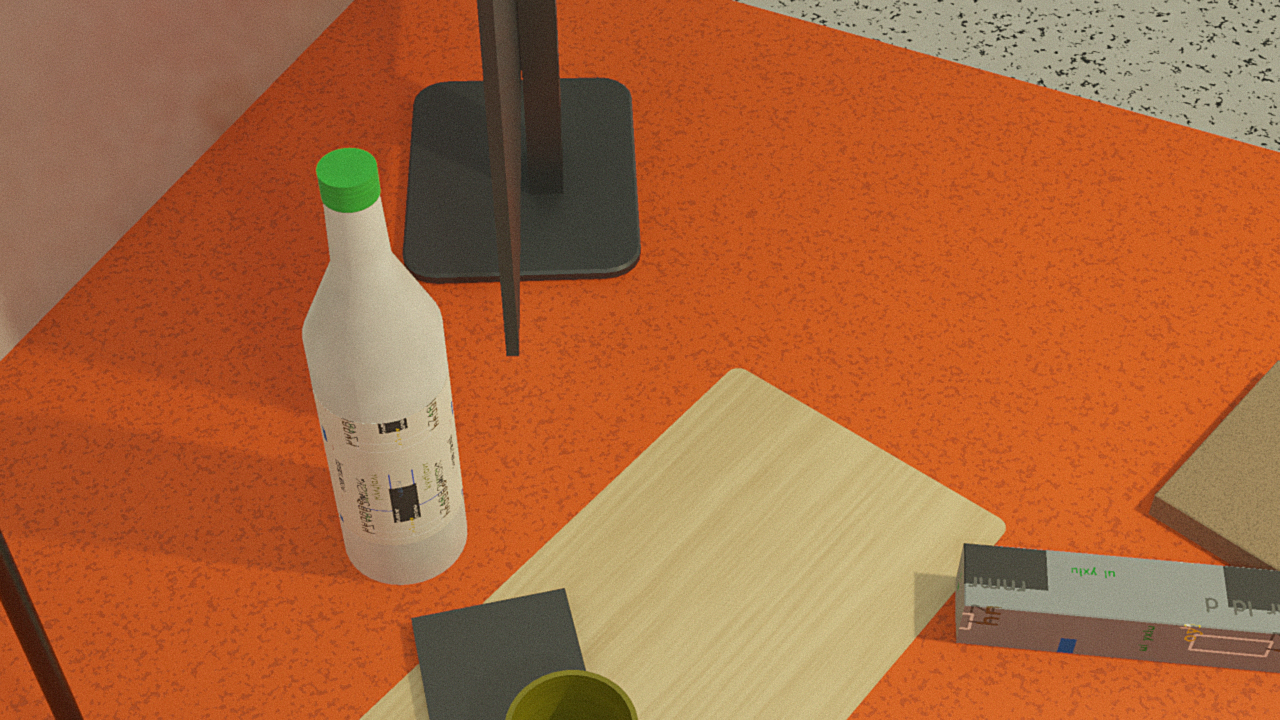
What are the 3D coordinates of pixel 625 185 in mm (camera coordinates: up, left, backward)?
(129, 11, -1305)

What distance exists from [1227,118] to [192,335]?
5.314ft

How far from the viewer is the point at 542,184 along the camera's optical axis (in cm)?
129.2

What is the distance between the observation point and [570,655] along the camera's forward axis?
1029mm

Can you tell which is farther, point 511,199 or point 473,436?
point 473,436

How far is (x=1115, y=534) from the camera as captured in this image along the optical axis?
3.604 feet

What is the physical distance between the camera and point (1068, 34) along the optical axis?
249.5cm

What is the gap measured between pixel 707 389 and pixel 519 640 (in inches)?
9.26

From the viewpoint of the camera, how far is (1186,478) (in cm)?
110.3

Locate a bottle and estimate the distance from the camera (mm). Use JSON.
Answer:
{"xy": [382, 389], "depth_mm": 944}

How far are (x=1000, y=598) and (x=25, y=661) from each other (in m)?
0.570

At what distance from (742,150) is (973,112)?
0.615ft

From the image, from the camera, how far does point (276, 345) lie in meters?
1.209

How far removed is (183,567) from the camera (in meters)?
1.082

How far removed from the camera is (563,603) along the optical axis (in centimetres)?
105.4

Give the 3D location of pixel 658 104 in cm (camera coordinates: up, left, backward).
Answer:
(20.0, -1.4, -138.4)

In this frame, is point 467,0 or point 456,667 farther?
point 467,0

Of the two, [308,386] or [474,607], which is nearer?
[474,607]
